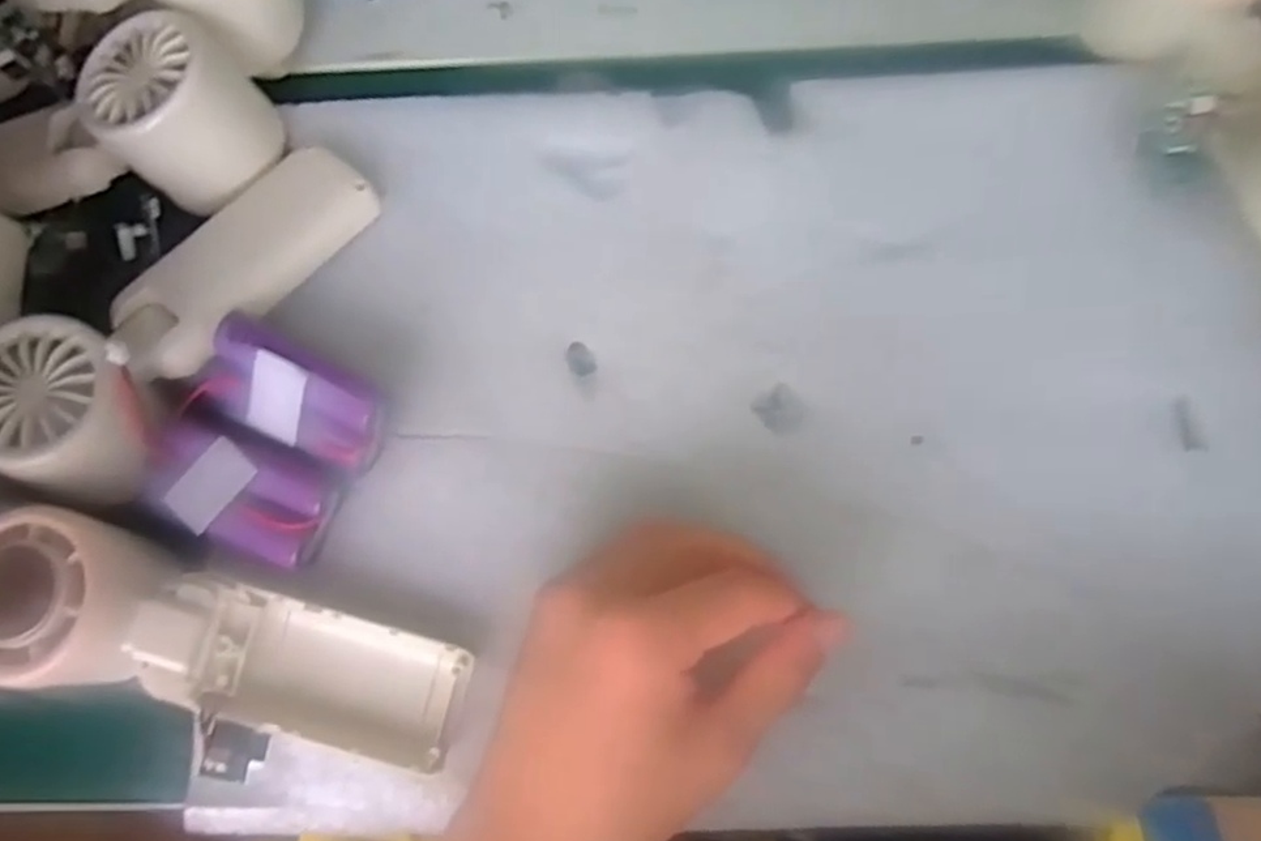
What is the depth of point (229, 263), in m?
0.301
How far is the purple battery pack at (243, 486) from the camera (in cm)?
29.3
